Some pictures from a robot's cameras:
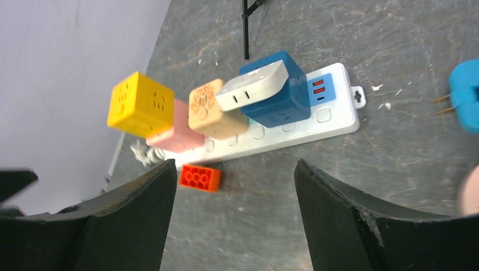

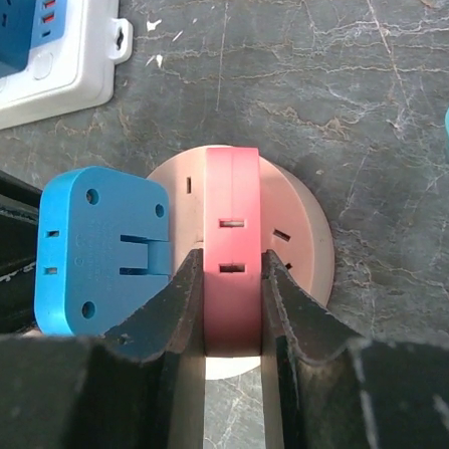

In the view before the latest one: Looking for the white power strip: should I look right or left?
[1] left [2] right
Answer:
2
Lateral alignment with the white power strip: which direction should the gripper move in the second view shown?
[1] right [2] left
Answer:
2
